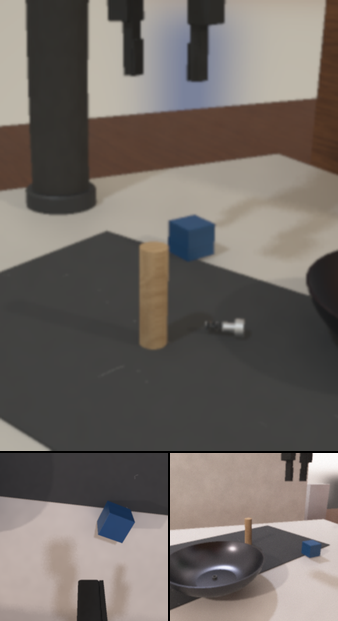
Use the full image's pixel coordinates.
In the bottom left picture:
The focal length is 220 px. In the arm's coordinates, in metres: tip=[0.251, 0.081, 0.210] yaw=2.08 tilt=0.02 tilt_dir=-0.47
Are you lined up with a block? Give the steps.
Block: at (115, 522)
Spot straight below the gripper: (115, 473)
Offset right in the picture ≈ 0.000 m
Offset up in the picture ≈ -0.051 m
Picture right, in the arm's axes = (cos(yaw), sin(yaw)) = (cos(2.08), sin(2.08)) = (-0.487, 0.873)
Picture up, in the arm's axes = (-sin(yaw), cos(yaw)) = (-0.873, -0.487)
Move = offset right * picture right + offset up * picture up = 0.000 * (-0.487, 0.873) + (-0.051) * (-0.873, -0.487) = (0.045, 0.025) m
Goal = tip + move = (0.251, 0.081) + (0.045, 0.025) = (0.296, 0.106) m
Length of the move = sqrt(0.045^2 + 0.025^2) = 0.051 m
Lined up (within 0.02 m)? 0.051 >= 0.02, so no
